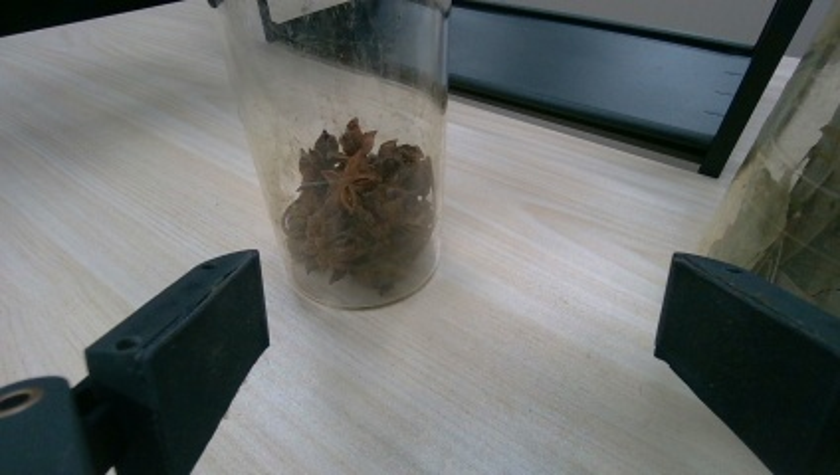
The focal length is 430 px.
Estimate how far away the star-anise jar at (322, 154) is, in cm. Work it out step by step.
Actual size ≈ 5.9 cm
Endpoints: (252, 154), (442, 154)
Size in the image = 442 - 252 = 190 px
Depth = focal length · actual size / size in the image = 430 · 5.9 / 190 = 13.4 cm
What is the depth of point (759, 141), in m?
0.12
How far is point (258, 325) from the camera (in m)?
0.09
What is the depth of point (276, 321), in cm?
15.7
